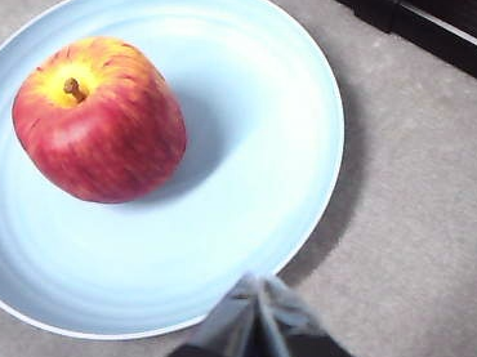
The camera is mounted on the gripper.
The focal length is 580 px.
How far should the jaws open to grab the apple at <98, 119>, in centimetres?
Answer:
6.7 cm.
In three-dimensional space, how far apart are the apple at <98, 119> and the plate at <248, 168>, in centimetres?
Answer:
8.6 cm.
Depth reading at the plate at <248, 168>, in centimetres?
Answer:
29.7 cm.
